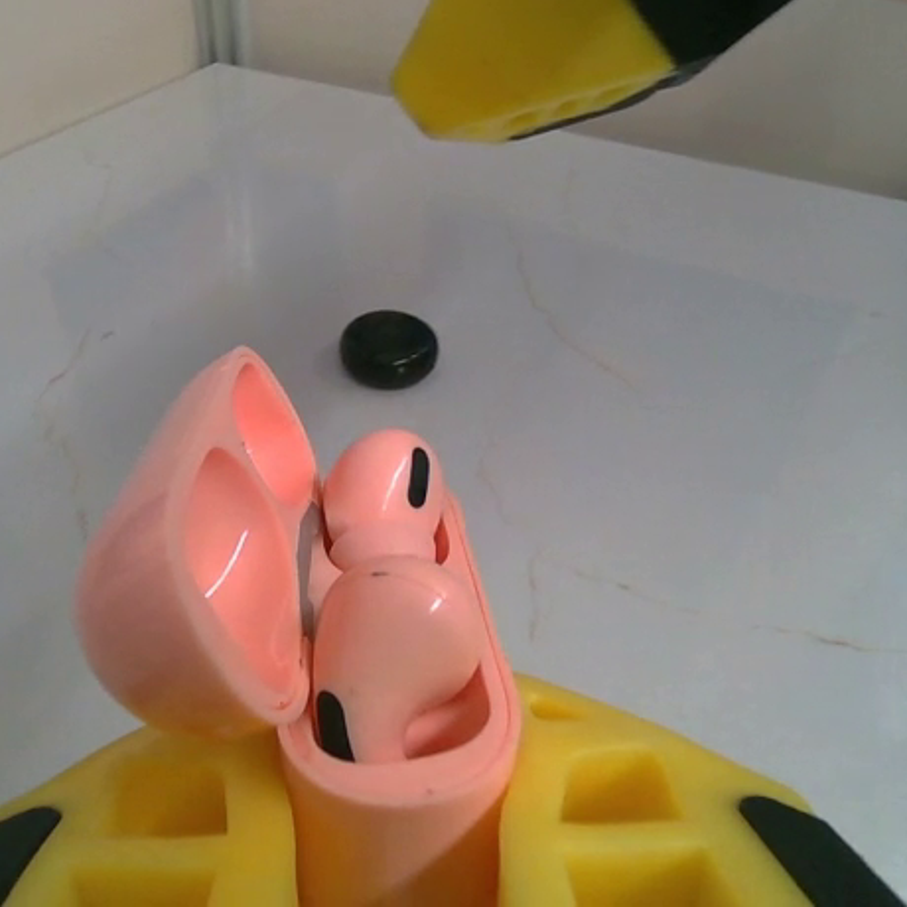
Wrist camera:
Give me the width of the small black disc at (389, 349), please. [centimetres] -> ~4.7 centimetres
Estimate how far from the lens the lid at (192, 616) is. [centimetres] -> ~5.7 centimetres
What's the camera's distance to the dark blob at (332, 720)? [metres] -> ~0.066 metres
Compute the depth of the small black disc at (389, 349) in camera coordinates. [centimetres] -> ~37.2 centimetres
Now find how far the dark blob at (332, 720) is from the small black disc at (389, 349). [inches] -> ~12.3 inches
